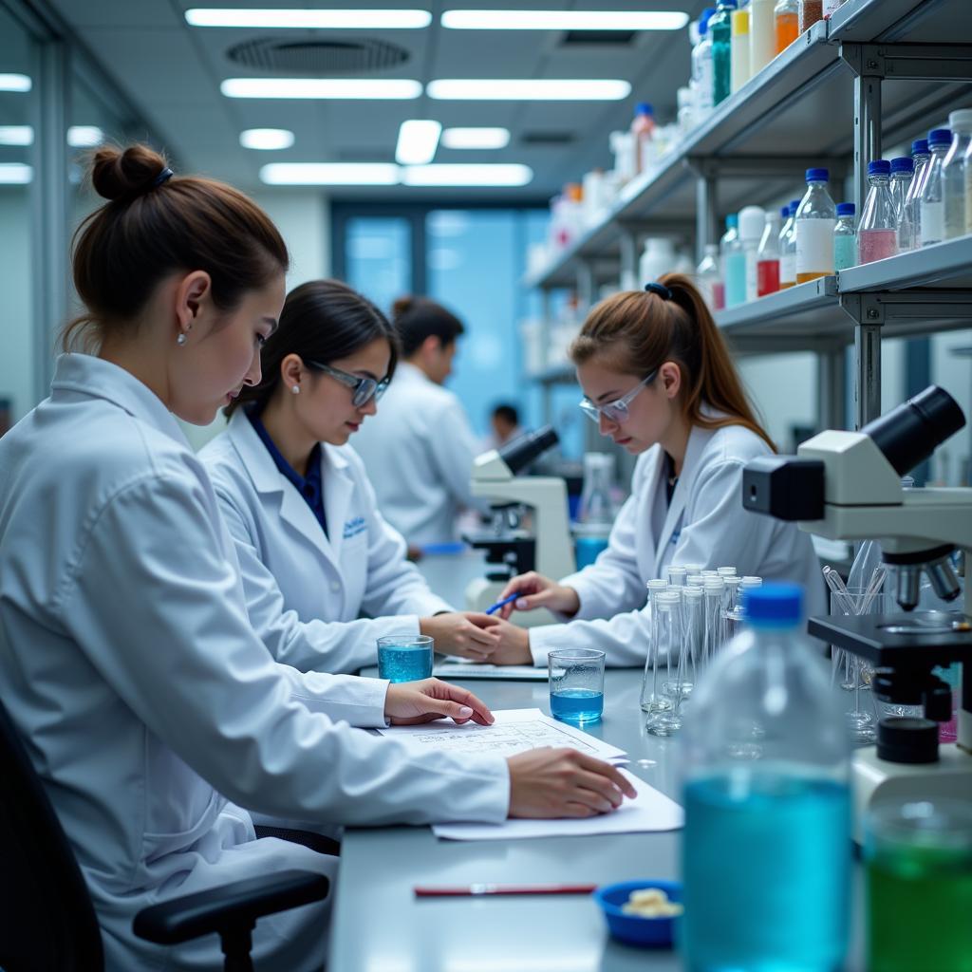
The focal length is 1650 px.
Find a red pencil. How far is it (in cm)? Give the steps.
Position in the image: (502, 890)
Opposite edges: (415, 892), (596, 887)
Size in pixels = sqrt((596 - 415)^2 + (892 - 887)^2) = 181 px
Physical size: about 16.6 cm
Depth = focal length * physical size / size in pixels = 1650 * 16.6 / 181 = 151.3 cm
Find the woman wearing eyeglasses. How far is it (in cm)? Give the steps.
Position in the image: (323, 493)
Opposite edges: (290, 291), (358, 668)
Size in pixels = sqrt((358 - 290)^2 + (668 - 291)^2) = 383 px
Physical size: about 59.3 cm
Depth = focal length * physical size / size in pixels = 1650 * 59.3 / 383 = 255.5 cm
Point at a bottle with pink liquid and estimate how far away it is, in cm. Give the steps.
Position in the image: (878, 216)
Opposite edges: (872, 262), (881, 158)
Size in pixels = sqrt((881 - 872)^2 + (262 - 158)^2) = 104 px
Physical size: about 13.2 cm
Depth = focal length * physical size / size in pixels = 1650 * 13.2 / 104 = 209.4 cm
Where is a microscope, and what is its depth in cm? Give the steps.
Position in the image: (914, 550)
Opposite edges: (863, 429), (929, 798)
Size in pixels = sqrt((929 - 863)^2 + (798 - 429)^2) = 375 px
Physical size: about 36.6 cm
Depth = focal length * physical size / size in pixels = 1650 * 36.6 / 375 = 161.0 cm
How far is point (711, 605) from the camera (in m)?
1.964
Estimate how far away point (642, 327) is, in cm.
254.2
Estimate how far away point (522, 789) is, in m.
1.675
